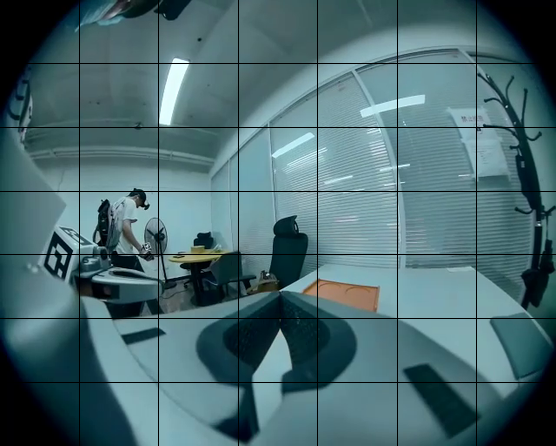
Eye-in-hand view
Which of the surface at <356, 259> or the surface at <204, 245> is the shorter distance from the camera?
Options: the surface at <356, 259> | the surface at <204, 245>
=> the surface at <356, 259>
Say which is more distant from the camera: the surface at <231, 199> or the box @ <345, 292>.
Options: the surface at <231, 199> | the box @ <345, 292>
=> the surface at <231, 199>
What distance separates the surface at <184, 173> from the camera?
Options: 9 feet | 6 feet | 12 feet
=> 9 feet
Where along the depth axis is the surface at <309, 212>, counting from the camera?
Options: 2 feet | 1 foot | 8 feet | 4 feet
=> 4 feet
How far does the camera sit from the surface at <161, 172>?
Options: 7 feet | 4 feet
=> 7 feet
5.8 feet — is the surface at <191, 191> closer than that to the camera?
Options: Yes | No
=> No
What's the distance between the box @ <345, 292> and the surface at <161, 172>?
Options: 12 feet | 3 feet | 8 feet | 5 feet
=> 12 feet
